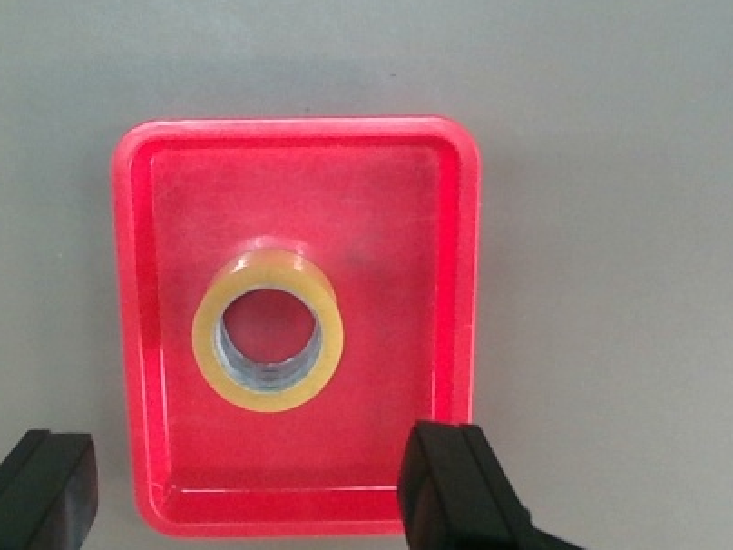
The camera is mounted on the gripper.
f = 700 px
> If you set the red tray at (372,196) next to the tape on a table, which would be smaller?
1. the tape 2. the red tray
1
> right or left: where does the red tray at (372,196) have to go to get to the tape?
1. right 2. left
2
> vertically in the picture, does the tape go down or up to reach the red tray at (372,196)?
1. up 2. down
1
